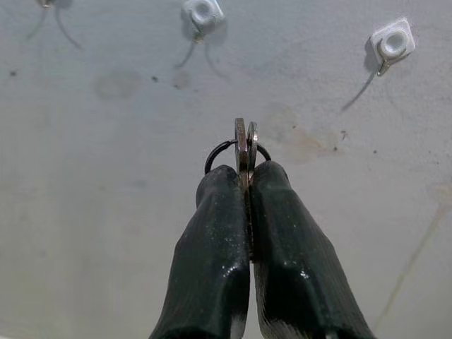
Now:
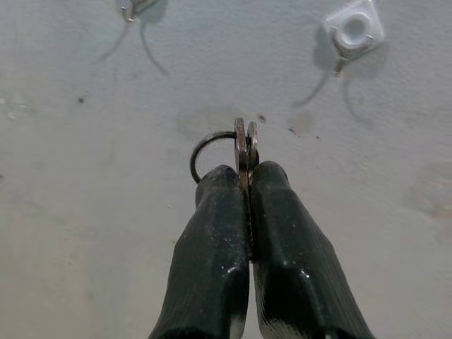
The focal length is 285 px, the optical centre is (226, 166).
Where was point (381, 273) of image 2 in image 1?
hidden
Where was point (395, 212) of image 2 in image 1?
[233, 121]
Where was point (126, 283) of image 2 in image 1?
[47, 229]
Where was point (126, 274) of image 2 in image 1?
[45, 220]
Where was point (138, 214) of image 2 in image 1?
[42, 160]
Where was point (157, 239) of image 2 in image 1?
[63, 181]
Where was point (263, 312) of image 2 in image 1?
on the gripper
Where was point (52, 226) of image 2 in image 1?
out of view
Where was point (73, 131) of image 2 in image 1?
out of view
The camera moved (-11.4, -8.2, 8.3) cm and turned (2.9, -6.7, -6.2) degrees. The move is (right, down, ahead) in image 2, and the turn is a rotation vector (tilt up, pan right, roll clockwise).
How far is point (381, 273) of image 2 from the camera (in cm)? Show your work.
In image 1: hidden, so can't triangulate
Depth ≈ 31.2 cm
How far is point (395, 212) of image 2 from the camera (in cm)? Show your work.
In image 1: (233, 121)
Lens distortion: small
With the camera's turn undone = (233, 121) rotated by (-2.9, 6.7, 6.2) degrees = (270, 138)
Disparity in x = 270 - 395 = -125 px
Pixels from centre = 270 - 226 = 44 px
Depth = (focal length · move right - pixels from centre · move ahead) / disparity = (285 · (-11.4) - 44 · 8.3) / (-125) = (-3249 - 365.2) / (-125) = -3614.2 / (-125) = 28.9 cm
